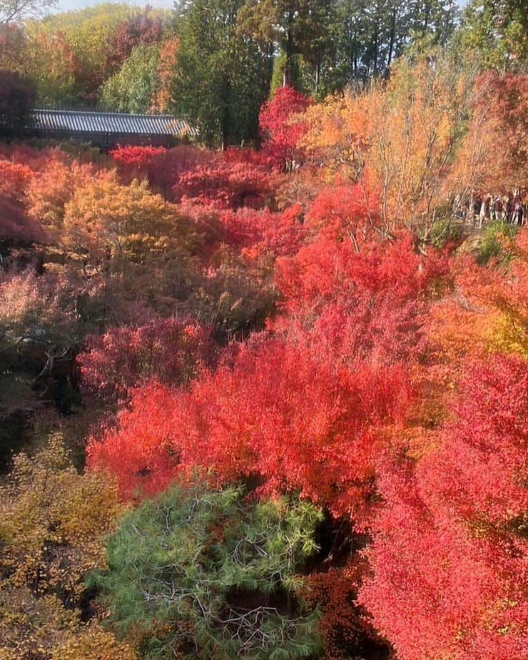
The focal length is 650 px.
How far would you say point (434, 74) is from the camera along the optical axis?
14.2 meters

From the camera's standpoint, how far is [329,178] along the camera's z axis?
613 inches

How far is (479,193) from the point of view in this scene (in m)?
14.3

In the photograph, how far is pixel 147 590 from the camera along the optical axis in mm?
6061

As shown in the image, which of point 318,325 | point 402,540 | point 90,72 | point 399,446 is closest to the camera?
point 402,540

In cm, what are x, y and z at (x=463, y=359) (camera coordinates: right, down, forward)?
(202, 30, 648)

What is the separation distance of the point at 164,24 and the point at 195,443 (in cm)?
1921

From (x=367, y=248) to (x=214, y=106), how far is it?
29.1 feet

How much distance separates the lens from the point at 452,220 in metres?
13.8

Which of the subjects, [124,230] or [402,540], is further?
[124,230]

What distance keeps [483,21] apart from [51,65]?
508 inches

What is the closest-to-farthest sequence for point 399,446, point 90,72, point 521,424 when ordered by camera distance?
point 521,424 < point 399,446 < point 90,72

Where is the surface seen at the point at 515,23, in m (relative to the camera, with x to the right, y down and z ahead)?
(6.06, -7.36, 15.78)

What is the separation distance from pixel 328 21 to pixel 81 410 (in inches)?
579

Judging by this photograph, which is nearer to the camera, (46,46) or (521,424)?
(521,424)

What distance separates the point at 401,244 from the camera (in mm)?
11533

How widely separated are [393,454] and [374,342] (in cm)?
216

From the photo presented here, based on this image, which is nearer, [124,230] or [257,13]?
[124,230]

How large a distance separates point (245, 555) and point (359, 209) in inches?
353

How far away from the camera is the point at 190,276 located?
11844 millimetres

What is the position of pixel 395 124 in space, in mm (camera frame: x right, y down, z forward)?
(2748, -4266, 13612)

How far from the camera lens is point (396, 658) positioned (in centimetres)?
636

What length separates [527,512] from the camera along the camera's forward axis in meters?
4.40
